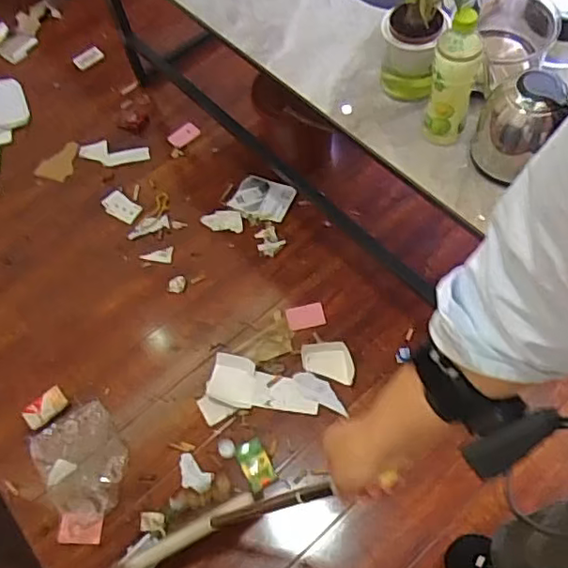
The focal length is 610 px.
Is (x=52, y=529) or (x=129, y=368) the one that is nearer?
(x=52, y=529)

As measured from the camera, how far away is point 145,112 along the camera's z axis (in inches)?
64.28

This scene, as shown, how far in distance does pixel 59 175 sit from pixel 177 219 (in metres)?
0.35

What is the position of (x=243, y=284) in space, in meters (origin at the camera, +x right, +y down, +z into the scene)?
(-0.091, 0.002, 1.368)

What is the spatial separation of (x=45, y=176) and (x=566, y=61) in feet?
3.97

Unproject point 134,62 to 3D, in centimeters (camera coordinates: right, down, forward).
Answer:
(-38.3, -56.9, 153.3)

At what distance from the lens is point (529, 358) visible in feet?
1.22

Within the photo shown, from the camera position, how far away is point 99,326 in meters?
1.35

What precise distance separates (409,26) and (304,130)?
0.49 metres

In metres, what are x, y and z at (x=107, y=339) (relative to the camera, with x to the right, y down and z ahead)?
(-0.387, 0.121, 1.333)

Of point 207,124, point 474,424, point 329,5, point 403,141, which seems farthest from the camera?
point 207,124

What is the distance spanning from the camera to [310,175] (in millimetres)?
1466

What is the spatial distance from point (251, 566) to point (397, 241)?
2.398 feet

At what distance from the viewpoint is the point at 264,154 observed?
1355 millimetres

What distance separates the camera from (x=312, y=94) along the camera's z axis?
0.97 metres

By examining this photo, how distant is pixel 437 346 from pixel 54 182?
4.359ft

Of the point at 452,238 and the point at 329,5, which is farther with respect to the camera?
the point at 452,238

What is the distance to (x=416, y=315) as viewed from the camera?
4.220 feet

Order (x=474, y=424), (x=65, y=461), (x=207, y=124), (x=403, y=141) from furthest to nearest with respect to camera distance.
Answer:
(x=207, y=124) → (x=65, y=461) → (x=403, y=141) → (x=474, y=424)

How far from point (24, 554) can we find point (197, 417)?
1.327 ft

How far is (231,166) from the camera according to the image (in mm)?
1544

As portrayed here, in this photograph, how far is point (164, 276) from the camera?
4.548ft
